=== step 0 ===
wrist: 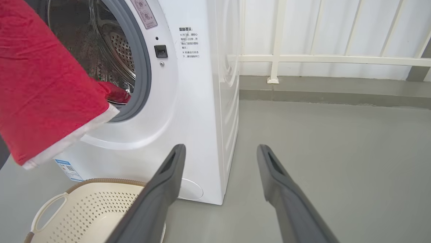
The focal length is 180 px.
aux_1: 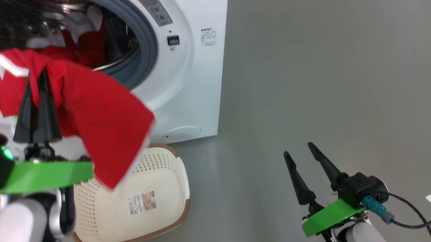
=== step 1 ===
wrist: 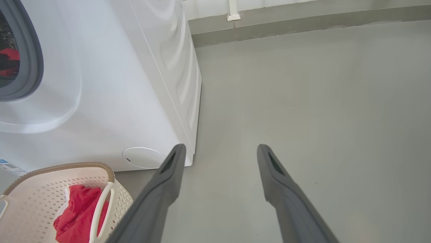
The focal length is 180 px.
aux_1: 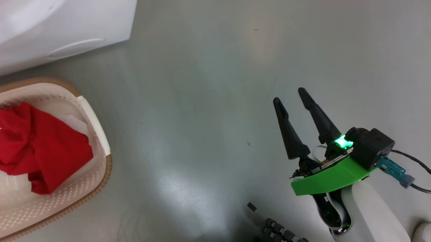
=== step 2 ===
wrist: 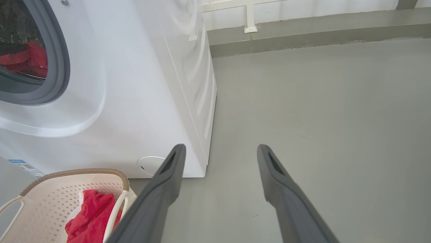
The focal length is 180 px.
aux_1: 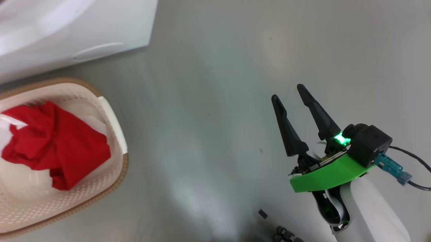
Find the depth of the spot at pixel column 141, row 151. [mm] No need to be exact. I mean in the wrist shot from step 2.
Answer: Along the camera's viewing axis, the spot at pixel column 141, row 151 is 421 millimetres out.
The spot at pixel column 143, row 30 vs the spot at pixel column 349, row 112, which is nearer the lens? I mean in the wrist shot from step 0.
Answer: Of the spot at pixel column 143, row 30 and the spot at pixel column 349, row 112, nearest the camera position is the spot at pixel column 143, row 30.
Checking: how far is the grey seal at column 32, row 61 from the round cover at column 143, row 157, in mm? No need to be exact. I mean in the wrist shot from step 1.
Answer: As the crow flies, the grey seal at column 32, row 61 to the round cover at column 143, row 157 is 279 millimetres.
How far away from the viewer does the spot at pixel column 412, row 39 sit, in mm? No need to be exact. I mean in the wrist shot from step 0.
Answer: The distance from the camera to the spot at pixel column 412, row 39 is 986 millimetres.
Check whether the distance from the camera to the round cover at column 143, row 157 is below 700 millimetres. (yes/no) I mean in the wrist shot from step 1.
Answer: Yes.
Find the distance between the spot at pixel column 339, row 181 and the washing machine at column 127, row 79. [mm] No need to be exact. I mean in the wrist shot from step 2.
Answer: Taking depth into account, the spot at pixel column 339, row 181 and the washing machine at column 127, row 79 are 528 millimetres apart.
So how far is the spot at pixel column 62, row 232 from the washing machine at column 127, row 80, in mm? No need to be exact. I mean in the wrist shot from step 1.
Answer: Between the spot at pixel column 62, row 232 and the washing machine at column 127, row 80, the distance is 404 millimetres.
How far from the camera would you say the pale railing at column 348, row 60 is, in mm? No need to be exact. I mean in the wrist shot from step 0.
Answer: The range from the camera to the pale railing at column 348, row 60 is 1084 millimetres.
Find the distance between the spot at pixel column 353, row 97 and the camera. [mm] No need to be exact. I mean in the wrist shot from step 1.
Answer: In camera coordinates, the spot at pixel column 353, row 97 has a depth of 612 millimetres.
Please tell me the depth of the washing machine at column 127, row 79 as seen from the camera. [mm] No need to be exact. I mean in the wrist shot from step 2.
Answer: From where the picture was taken, the washing machine at column 127, row 79 is about 289 millimetres away.
